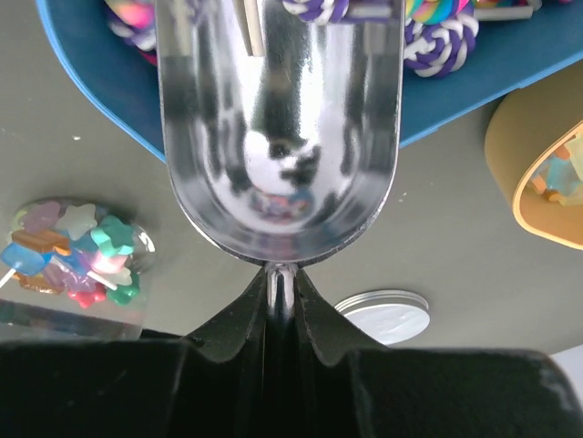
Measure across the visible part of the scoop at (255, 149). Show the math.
Real size ~ 6.2 cm
Opposite edges: (166, 149), (397, 149)
Apparent size = 397 - 166 = 231 px
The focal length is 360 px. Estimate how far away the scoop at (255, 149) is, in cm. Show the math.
Depth = focal length * real size / apparent size = 360 * 6.2 / 231 = 9.7 cm
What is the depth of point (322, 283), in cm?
27.0
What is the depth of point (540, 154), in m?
0.125
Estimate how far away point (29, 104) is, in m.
0.150
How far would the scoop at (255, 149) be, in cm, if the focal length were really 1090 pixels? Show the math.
Depth = focal length * real size / apparent size = 1090 * 6.2 / 231 = 29.3 cm
